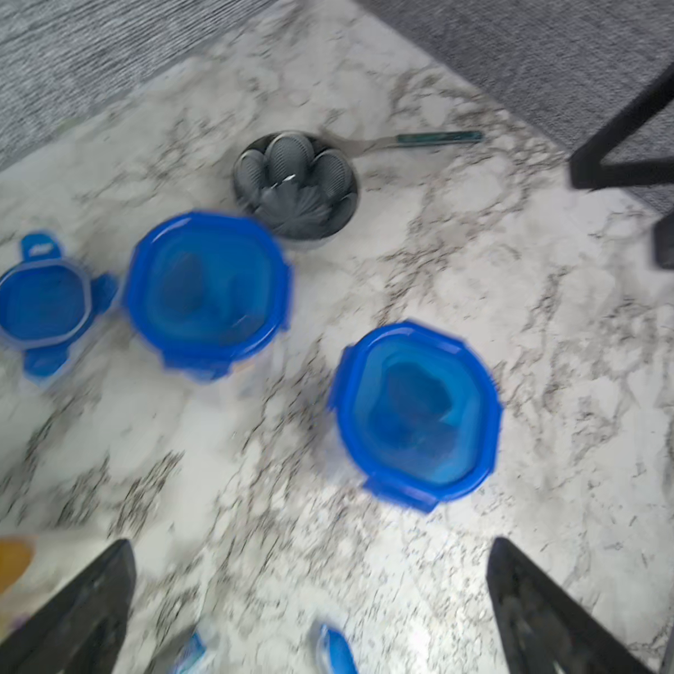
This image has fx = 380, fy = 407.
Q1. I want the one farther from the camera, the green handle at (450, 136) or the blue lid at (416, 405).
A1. the green handle

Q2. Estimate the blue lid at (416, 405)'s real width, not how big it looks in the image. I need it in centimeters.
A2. 7.8 cm

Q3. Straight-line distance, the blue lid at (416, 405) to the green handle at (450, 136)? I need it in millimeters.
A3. 381 mm

